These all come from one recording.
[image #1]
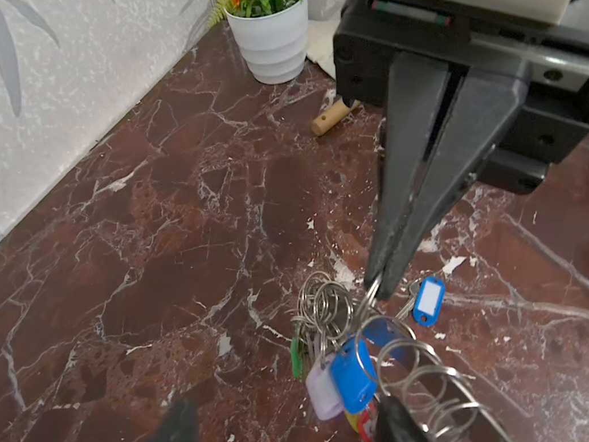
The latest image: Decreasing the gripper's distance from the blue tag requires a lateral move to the right.
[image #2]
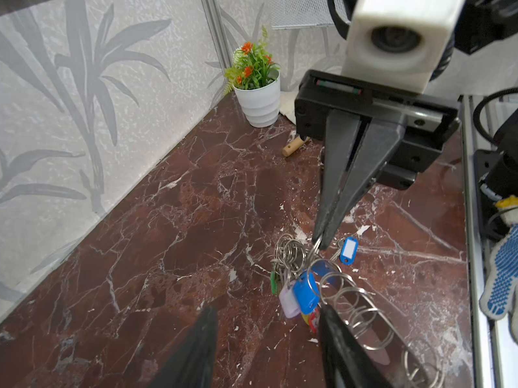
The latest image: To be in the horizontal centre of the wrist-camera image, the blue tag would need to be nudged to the left.
